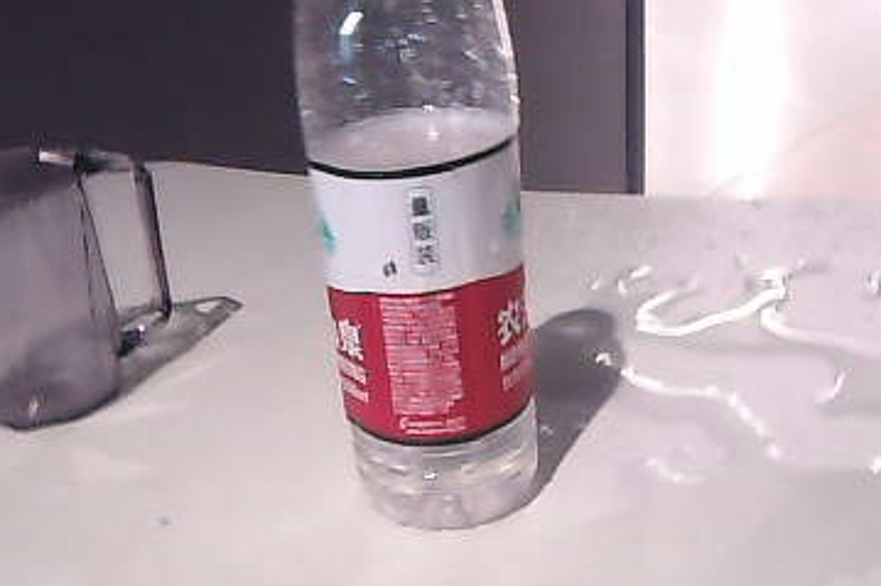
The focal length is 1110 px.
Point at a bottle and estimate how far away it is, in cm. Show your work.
Position in the image: (408, 89)
Opposite edges: (318, 200), (519, 180)
Size in the image = √((519 - 318)² + (200 - 180)²) = 202 px
Physical size ≈ 6.1 cm
Depth = focal length × physical size / size in the image = 1110 × 6.1 / 202 = 33.5 cm
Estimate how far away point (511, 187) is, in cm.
34.2
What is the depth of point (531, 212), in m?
0.67
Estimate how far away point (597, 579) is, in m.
0.36
